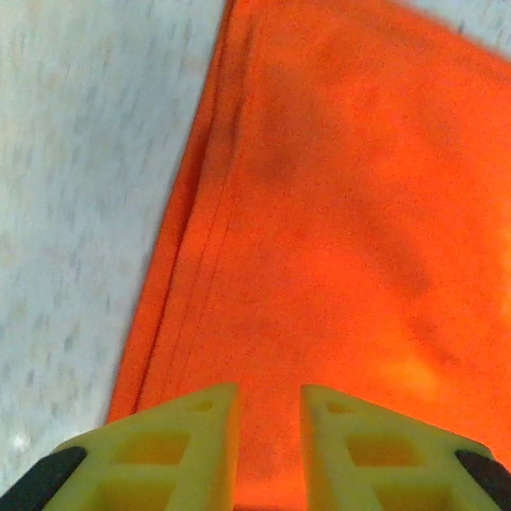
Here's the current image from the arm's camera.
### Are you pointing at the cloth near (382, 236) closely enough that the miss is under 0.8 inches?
no

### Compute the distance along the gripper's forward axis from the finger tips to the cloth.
4.1 inches

